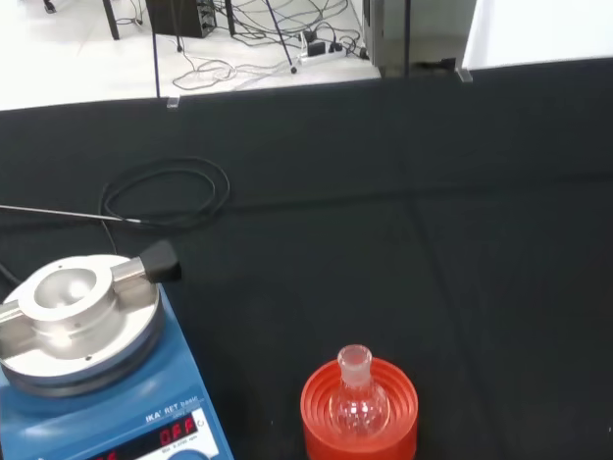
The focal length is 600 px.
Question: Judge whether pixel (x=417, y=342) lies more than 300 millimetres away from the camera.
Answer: Yep.

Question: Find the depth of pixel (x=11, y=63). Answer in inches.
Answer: Approximately 112.9 inches.

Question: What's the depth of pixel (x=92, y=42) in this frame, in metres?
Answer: Approximately 3.008 metres.

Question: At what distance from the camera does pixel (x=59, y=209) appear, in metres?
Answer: Approximately 0.790 metres.

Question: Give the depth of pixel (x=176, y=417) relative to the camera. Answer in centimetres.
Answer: Approximately 47.7 centimetres.

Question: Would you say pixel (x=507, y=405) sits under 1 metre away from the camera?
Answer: Yep.

